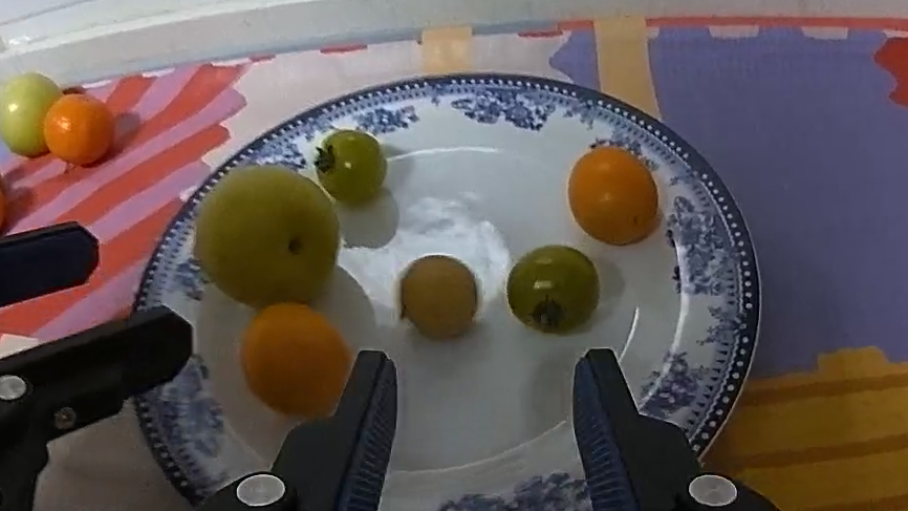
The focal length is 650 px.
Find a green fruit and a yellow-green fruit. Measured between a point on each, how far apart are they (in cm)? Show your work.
Green fruit: at (267, 236), depth ≈ 19.3 cm
Yellow-green fruit: at (436, 289), depth ≈ 19.4 cm
Gap across the image ≈ 5.5 cm
Depth gap = 19.4 - 19.3 = 0.1 cm
Total distance = sqrt(gap across the image^2 + depth gap^2) = sqrt(5.5^2 + 0.1^2) = 5.5 cm
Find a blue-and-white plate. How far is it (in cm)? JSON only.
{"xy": [483, 497], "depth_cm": 15.5}
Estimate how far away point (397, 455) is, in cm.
17.0
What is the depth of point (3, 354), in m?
0.211
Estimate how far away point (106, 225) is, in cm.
26.5
